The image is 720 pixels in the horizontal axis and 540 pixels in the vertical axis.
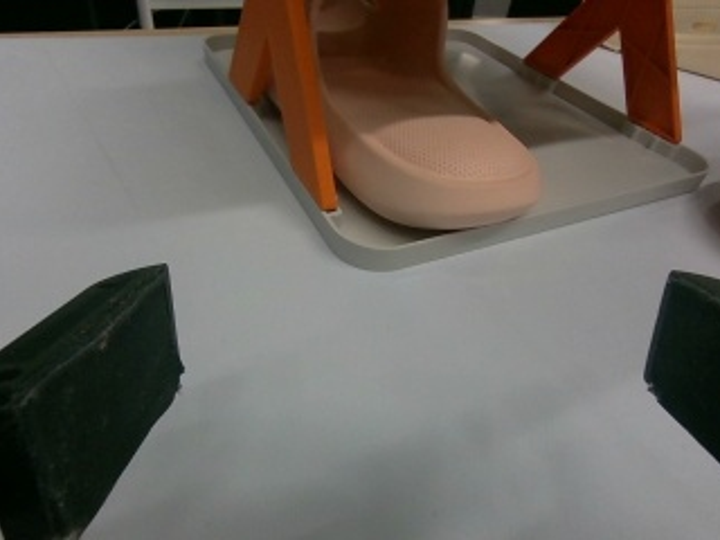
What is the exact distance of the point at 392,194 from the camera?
0.651ft

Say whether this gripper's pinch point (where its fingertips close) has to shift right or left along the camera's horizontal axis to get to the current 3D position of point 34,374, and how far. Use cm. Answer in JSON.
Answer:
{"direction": "left", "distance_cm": 5.2}

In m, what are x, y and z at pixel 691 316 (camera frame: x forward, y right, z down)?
(0.071, 0.049, 0.007)

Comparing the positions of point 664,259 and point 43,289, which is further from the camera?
point 664,259

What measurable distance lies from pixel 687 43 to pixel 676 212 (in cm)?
29.7

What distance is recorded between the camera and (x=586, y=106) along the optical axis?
1.130 ft

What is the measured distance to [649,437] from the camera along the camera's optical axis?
15.4cm

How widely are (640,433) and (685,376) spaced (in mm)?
98

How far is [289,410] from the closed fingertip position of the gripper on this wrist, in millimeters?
60

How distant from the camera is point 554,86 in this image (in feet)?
1.20

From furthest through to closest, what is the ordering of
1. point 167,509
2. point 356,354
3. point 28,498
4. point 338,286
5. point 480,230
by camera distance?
point 480,230 > point 338,286 > point 356,354 > point 167,509 > point 28,498

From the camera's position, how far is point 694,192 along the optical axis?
0.28 m

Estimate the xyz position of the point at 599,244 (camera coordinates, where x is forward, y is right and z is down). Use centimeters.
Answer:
(23.1, 11.4, -1.2)

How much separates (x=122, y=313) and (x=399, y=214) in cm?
13.8

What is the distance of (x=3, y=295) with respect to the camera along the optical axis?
171mm

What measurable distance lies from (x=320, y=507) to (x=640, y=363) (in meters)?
0.13

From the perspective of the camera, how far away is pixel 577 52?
13.64 inches

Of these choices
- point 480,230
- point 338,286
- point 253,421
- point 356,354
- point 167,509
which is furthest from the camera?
point 480,230

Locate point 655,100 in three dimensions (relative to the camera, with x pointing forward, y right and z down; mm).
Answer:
(303, 187, -107)

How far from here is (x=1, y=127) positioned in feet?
0.83

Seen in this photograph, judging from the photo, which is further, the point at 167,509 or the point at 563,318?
the point at 563,318

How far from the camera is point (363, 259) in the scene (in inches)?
7.74

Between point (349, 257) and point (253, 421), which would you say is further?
point (349, 257)

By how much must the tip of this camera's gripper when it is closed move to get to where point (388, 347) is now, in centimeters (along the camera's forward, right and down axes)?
(5.8, -0.1, 2.0)

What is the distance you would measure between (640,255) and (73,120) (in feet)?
0.98

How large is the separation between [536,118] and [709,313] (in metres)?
0.29

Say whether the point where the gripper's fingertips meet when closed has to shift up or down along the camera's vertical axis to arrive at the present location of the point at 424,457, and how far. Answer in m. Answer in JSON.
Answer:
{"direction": "down", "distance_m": 0.047}
